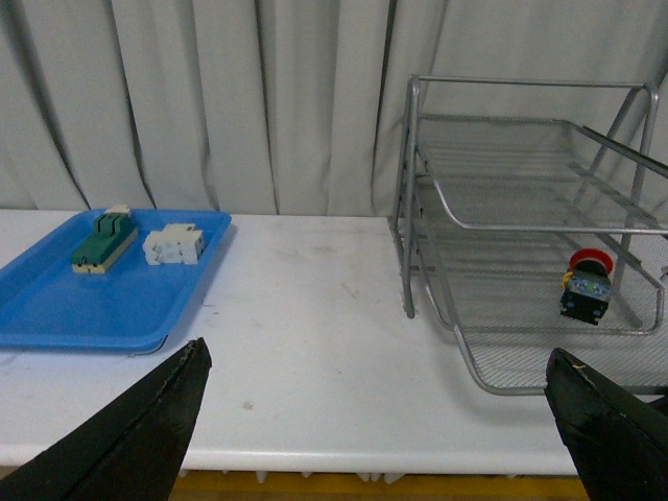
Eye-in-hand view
Comparing the red-capped button at pixel (587, 283) and the blue plastic tray at pixel (116, 297), the smaller distance from the camera belongs to the red-capped button.
The real width of the white terminal block at pixel (174, 245) is roughly 8.8 cm.
In this image, the depth of the white terminal block at pixel (174, 245) is roughly 60.6 cm.
